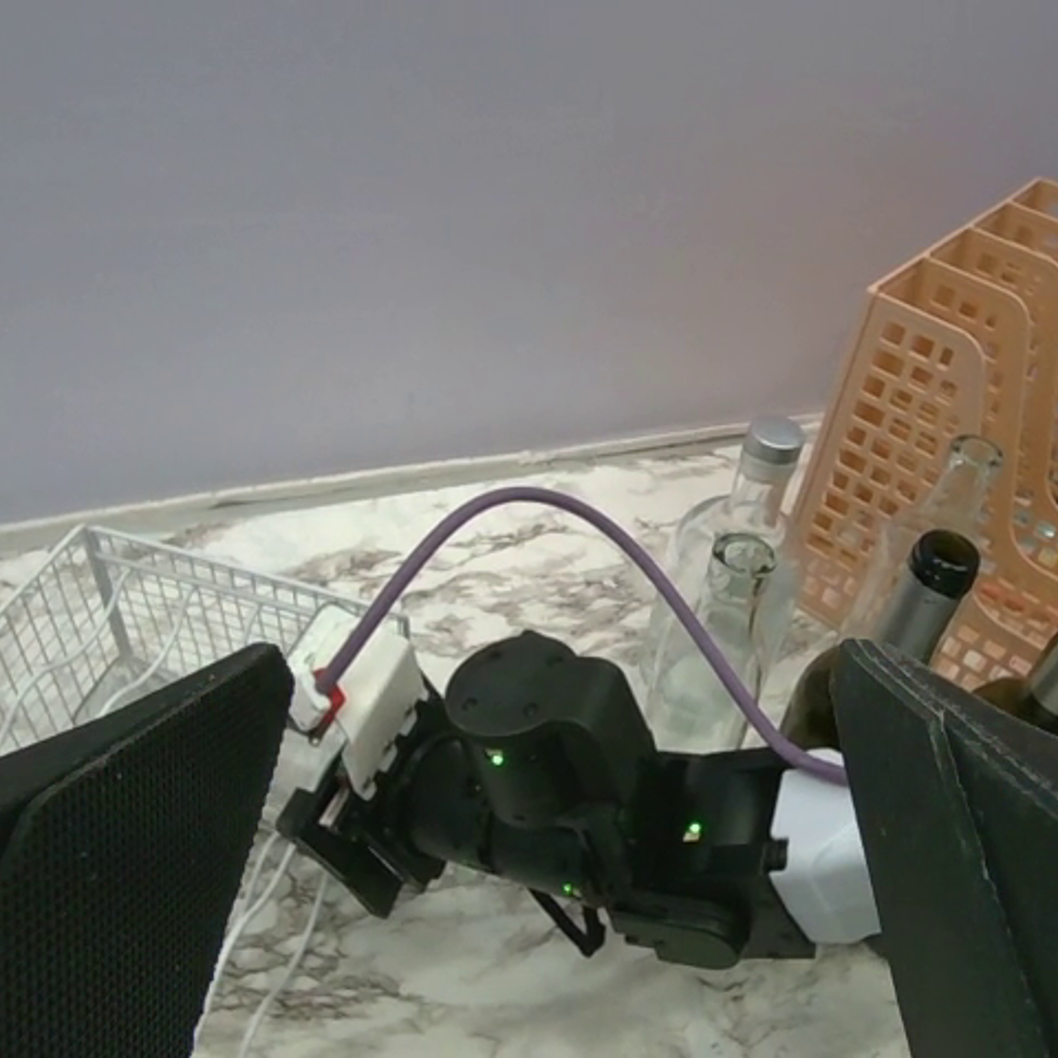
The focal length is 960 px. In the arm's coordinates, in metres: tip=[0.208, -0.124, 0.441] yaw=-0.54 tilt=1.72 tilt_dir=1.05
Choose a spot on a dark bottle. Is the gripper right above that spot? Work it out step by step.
Dark bottle: at (944, 556)
Spot straight below the gripper: below the picture
Gap right in the picture ≈ 0.173 m
Gap up in the picture ≈ 0.198 m
Picture right, in the arm's axes = (cos(yaw), sin(yaw)) = (cos(-0.54), sin(-0.54)) = (0.858, -0.514)
Picture up, in the arm's axes = (-sin(yaw), cos(yaw)) = (0.514, 0.858)
Move = gap right · picture right + gap up · picture up = 0.173 · (0.858, -0.514) + 0.198 · (0.514, 0.858) = (0.250, 0.081) m
Target = tip + move = (0.208, -0.124) + (0.250, 0.081) = (0.458, -0.043) m
Length of the move = √(0.250² + 0.081²) = 0.263 m
Lined up (within 0.02 m)? 0.263 ≥ 0.02, so no
